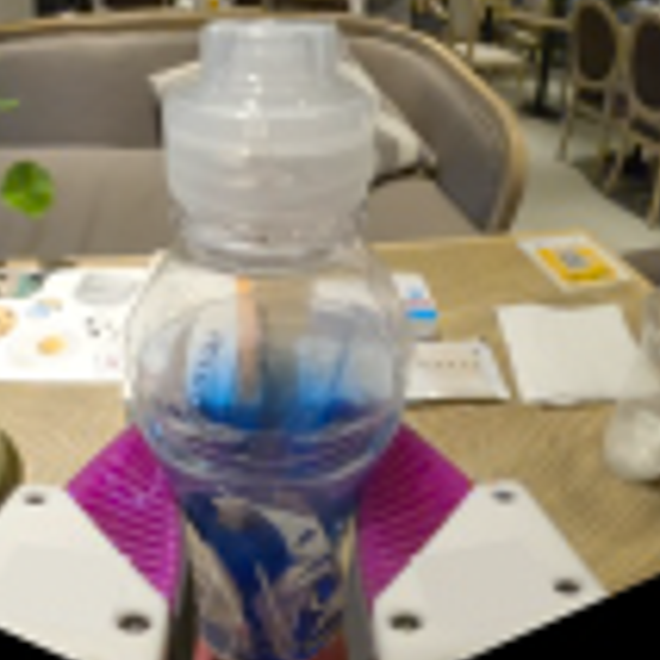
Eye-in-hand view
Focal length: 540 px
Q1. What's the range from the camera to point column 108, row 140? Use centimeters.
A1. approx. 126.4 cm

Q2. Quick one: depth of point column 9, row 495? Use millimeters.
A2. approx. 266 mm

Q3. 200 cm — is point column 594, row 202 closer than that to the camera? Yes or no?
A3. no

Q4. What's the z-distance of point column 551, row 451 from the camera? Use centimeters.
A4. approx. 33.4 cm

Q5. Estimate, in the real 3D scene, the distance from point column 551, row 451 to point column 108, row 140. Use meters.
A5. approx. 1.303 m

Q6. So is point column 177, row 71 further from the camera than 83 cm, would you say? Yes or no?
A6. yes

